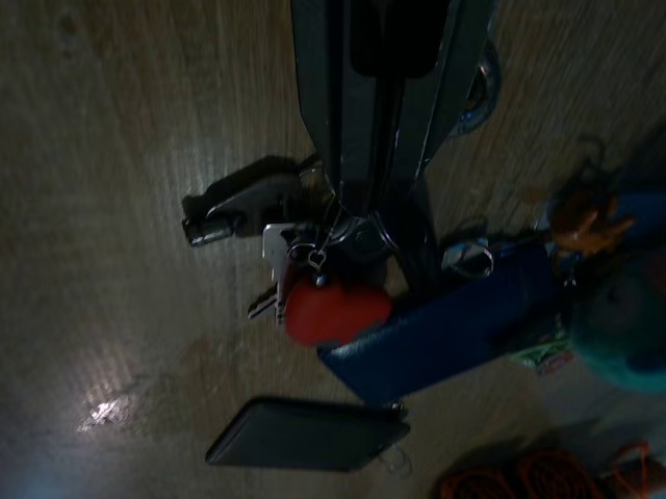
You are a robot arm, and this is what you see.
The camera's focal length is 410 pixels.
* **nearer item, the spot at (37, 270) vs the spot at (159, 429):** the spot at (37, 270)
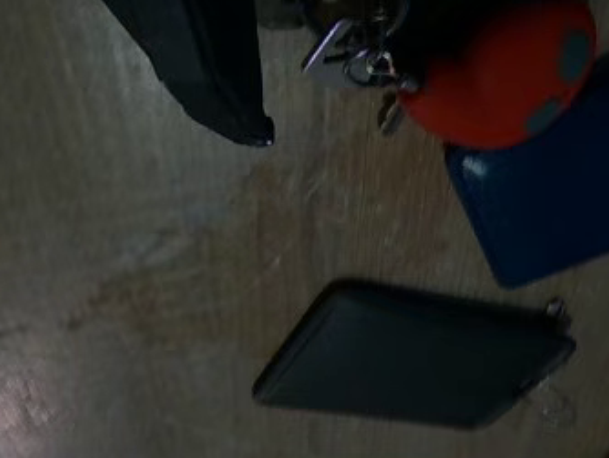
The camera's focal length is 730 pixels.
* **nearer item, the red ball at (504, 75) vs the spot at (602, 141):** the red ball at (504, 75)
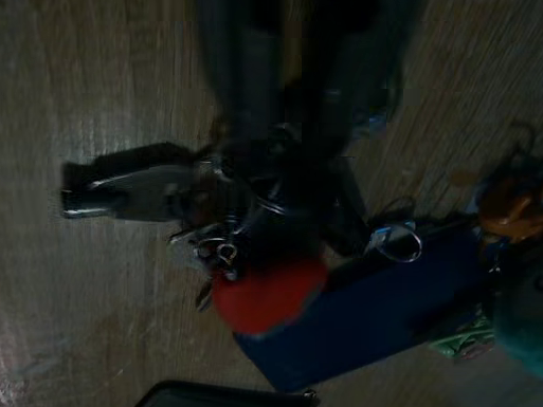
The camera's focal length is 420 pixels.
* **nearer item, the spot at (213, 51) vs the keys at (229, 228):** the spot at (213, 51)
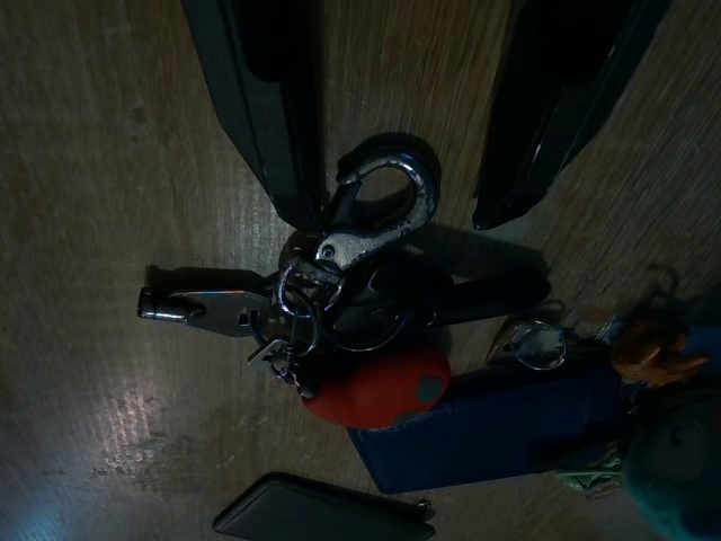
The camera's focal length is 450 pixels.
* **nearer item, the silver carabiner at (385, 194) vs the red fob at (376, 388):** the silver carabiner
